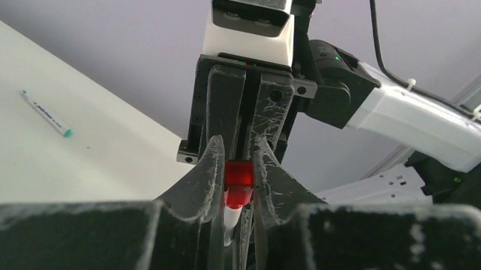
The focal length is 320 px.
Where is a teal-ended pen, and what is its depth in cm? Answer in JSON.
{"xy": [55, 121], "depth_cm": 51.3}
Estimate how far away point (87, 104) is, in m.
0.587
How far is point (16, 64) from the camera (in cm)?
55.5
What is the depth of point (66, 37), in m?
0.699
